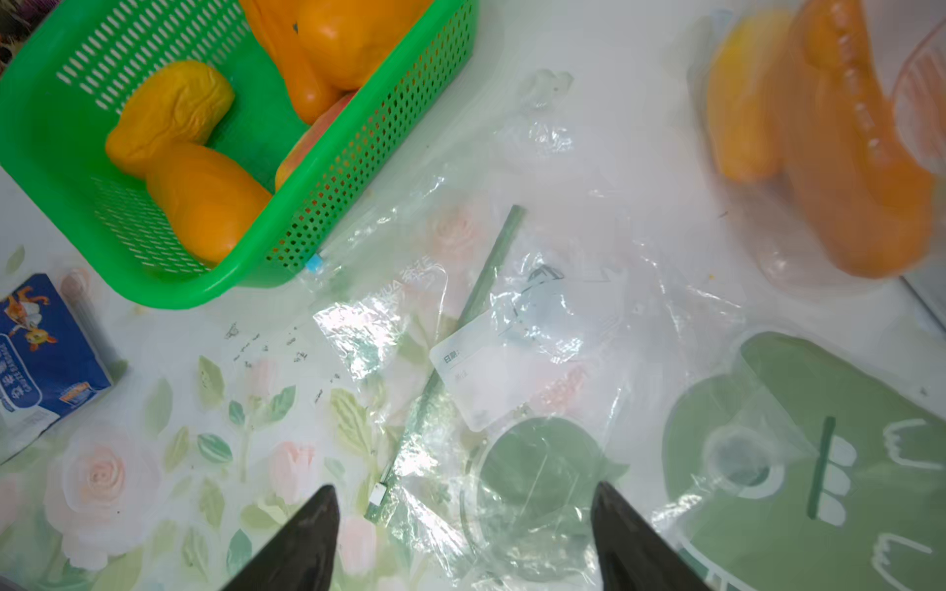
How deep is the green basket at [103, 44] relative to the fingertips, in the gripper's pointing direction?
Answer:
Looking down the gripper's axis, the fingertips are behind the green basket at [103, 44] by 269 mm.
How deep is the yellow mango at [182, 101] relative to the fingertips, in the gripper's pointing direction?
Answer:
Looking down the gripper's axis, the fingertips are behind the yellow mango at [182, 101] by 272 mm.
Which way and how far, horizontally and vertically, to line the fingers up with the green basket at [103, 44]?
Answer:
In the wrist camera view, aligning the jaws with the green basket at [103, 44] takes a move of 299 mm left and 149 mm up.
Do you need to move left to be aligned with the yellow mango at [182, 101]?
Answer:
yes
